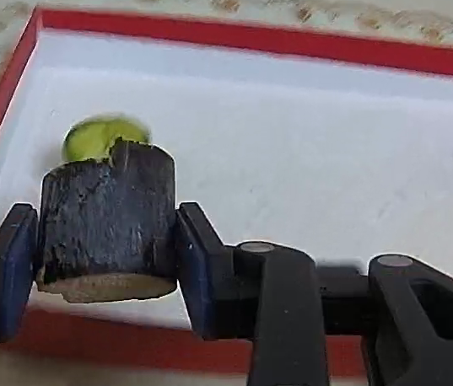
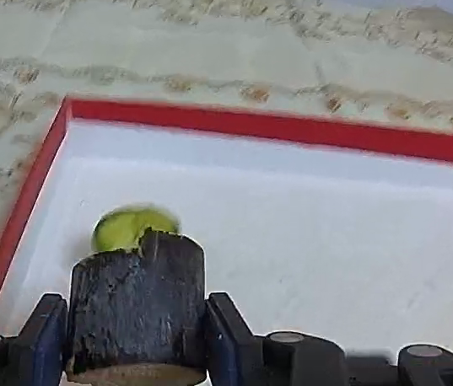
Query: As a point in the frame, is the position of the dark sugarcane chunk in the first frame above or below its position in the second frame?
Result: above
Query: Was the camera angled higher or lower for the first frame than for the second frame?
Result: lower
